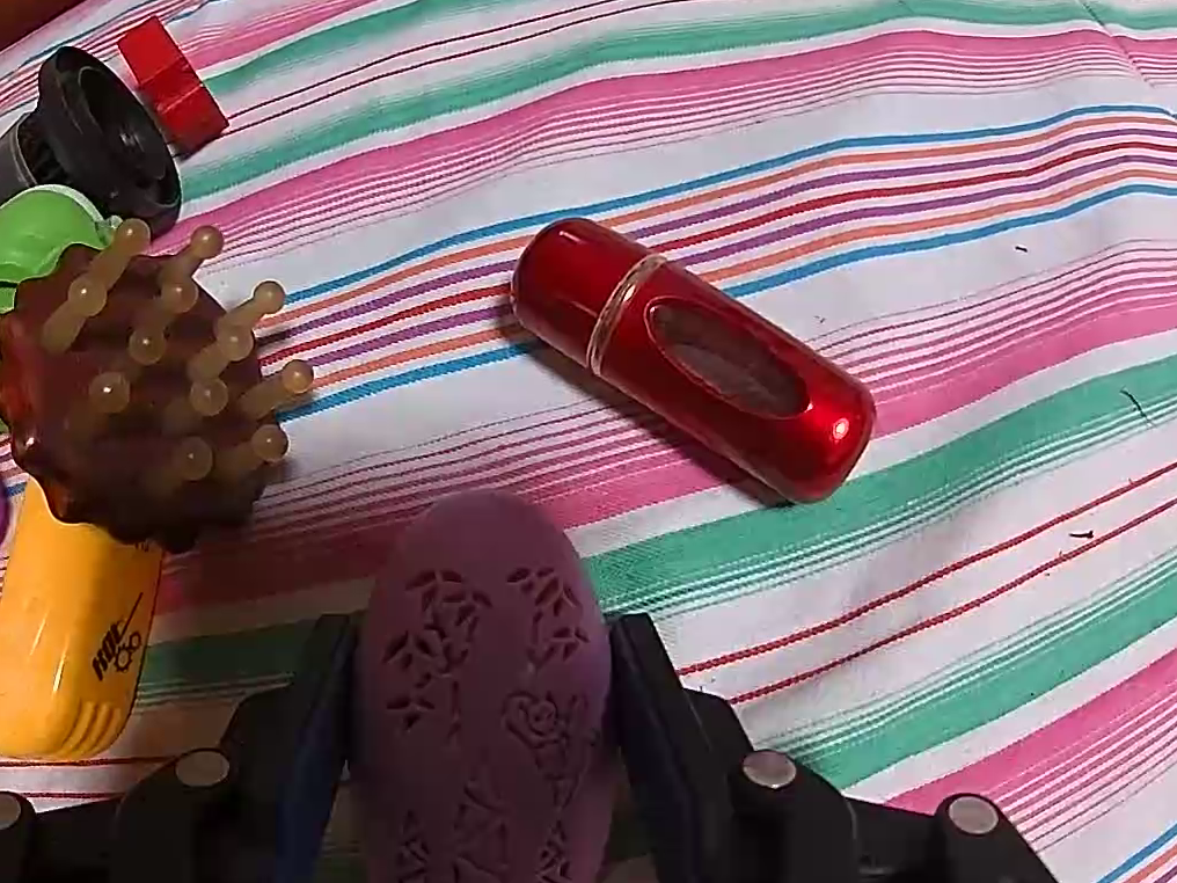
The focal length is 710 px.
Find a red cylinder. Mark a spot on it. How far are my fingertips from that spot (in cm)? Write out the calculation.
Where the fingertips would meet: pixel (489, 638), depth ≈ 12.9 cm
Red cylinder: pixel (623, 311), depth ≈ 12.7 cm
Ahead = object depth - fingertip depth = 12.7 - 12.9 = -0.2 cm
Right of the fingertips ≈ 2.5 cm
Down from the fingertips ≈ -6.1 cm
Straight-line distance = √(ahead² + right² + down²) = √((-0.2)² + 2.5² + (-6.1)²) = 6.6 cm
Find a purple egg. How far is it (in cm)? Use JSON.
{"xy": [482, 771], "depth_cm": 9.2}
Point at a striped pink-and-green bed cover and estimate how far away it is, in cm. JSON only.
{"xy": [900, 65], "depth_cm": 15.8}
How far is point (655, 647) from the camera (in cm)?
10.4
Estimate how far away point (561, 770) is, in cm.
9.3
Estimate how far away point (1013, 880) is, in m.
0.051
